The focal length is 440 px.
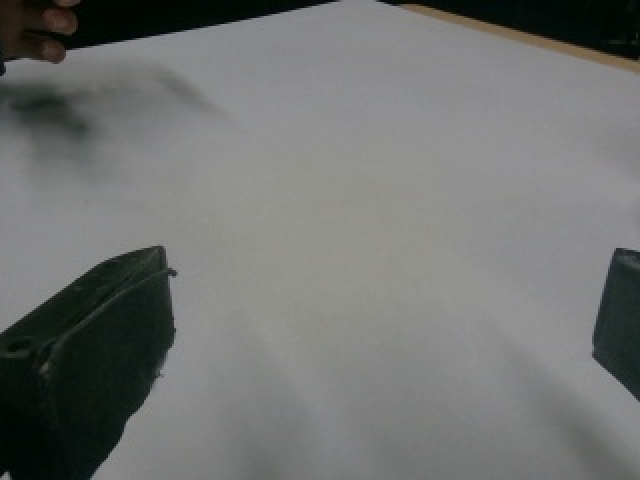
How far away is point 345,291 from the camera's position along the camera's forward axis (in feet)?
0.638

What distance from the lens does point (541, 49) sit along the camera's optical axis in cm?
43.6

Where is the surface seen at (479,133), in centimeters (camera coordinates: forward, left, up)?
(30.2, -11.3, 7.6)

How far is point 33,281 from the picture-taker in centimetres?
20.9

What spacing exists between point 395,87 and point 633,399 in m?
0.296

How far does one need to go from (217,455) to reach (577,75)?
1.355 ft

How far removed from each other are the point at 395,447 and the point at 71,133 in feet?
1.035

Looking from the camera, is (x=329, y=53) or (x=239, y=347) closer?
(x=239, y=347)

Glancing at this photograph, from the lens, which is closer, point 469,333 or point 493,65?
point 469,333

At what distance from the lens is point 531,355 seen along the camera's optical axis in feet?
0.536

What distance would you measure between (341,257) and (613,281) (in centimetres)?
13.9

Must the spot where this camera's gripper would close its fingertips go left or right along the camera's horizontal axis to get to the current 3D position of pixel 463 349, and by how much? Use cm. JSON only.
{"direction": "right", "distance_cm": 4.2}

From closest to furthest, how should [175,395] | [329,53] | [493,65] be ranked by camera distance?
[175,395] < [493,65] < [329,53]

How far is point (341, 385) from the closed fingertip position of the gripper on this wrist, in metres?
0.067

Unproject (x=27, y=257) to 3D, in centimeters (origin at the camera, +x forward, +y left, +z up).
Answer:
(22.3, 14.7, -0.9)

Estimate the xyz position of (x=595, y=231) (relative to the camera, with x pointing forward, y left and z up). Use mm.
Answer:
(216, -141, 5)

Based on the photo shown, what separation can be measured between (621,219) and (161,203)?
25.3 cm

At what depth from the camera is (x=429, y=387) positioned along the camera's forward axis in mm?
156

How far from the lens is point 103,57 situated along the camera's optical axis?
1.508ft

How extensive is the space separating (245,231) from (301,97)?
17.5cm

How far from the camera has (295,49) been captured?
0.460m

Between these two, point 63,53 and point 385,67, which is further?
point 385,67

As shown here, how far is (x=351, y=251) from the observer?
0.214m

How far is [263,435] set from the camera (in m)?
0.147

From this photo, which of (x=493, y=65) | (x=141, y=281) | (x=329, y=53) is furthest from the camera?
(x=329, y=53)

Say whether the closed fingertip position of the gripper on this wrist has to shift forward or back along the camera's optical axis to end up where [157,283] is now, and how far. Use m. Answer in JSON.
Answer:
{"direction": "back", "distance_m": 0.029}

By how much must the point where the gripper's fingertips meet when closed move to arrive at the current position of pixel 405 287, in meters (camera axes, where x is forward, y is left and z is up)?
(0.082, -0.025, -0.015)
